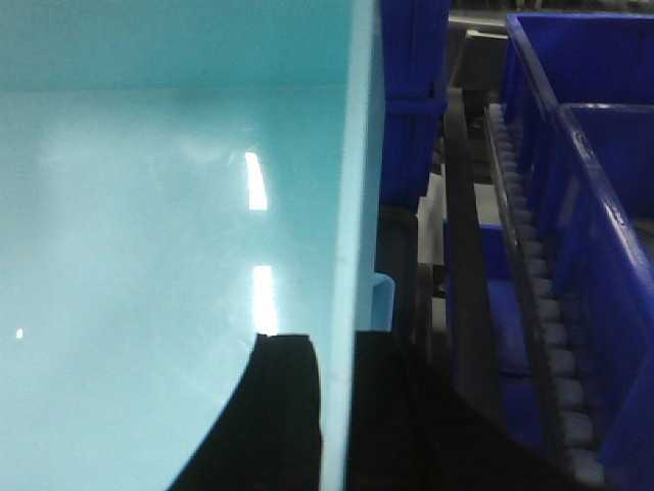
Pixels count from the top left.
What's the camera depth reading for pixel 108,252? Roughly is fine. 22 cm
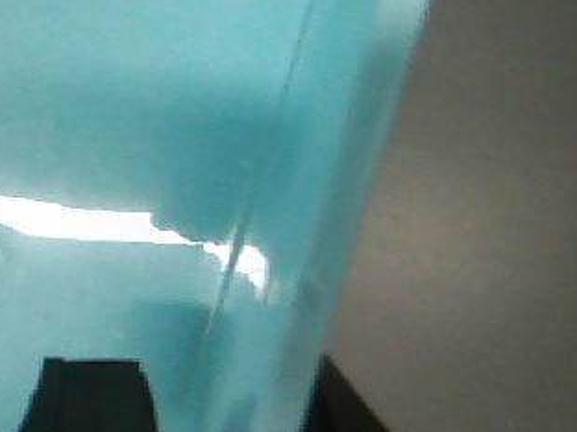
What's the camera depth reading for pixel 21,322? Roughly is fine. 18 cm
